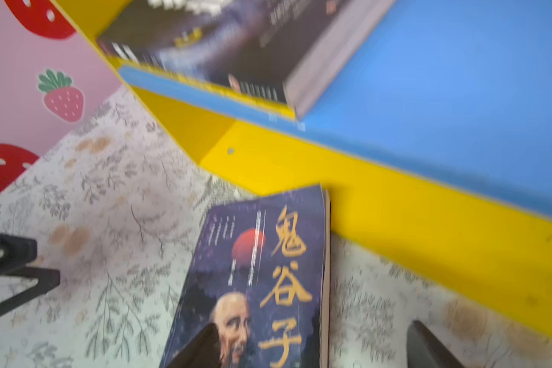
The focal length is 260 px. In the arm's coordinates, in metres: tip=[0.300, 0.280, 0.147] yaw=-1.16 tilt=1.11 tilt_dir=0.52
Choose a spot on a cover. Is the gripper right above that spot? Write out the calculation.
Cover: at (227, 27)
Spot straight below the gripper: (348, 367)
Offset right in the image ≈ -0.045 m
Offset up in the image ≈ 0.164 m
Image right, in the arm's axes = (cos(yaw), sin(yaw)) = (cos(-1.16), sin(-1.16)) = (0.399, -0.917)
Image up, in the arm's axes = (-sin(yaw), cos(yaw)) = (0.917, 0.399)
Move = offset right · image right + offset up · image up = -0.045 · (0.399, -0.917) + 0.164 · (0.917, 0.399) = (0.132, 0.107) m
Target = tip + move = (0.300, 0.280) + (0.132, 0.107) = (0.432, 0.387) m
Distance to move = √(0.132² + 0.107²) = 0.170 m
Lined up (within 0.02 m)? 0.170 ≥ 0.02, so no
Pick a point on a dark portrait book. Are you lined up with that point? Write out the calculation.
Dark portrait book: at (255, 288)
Spot straight below the gripper: (348, 367)
Offset right in the image ≈ -0.079 m
Offset up in the image ≈ 0.057 m
Image right, in the arm's axes = (cos(yaw), sin(yaw)) = (cos(-1.16), sin(-1.16)) = (0.399, -0.917)
Image up, in the arm's axes = (-sin(yaw), cos(yaw)) = (0.917, 0.399)
Move = offset right · image right + offset up · image up = -0.079 · (0.399, -0.917) + 0.057 · (0.917, 0.399) = (0.021, 0.095) m
Target = tip + move = (0.300, 0.280) + (0.021, 0.095) = (0.321, 0.375) m
Distance to move = √(0.021² + 0.095²) = 0.097 m
Lined up (within 0.02 m)? 0.097 ≥ 0.02, so no
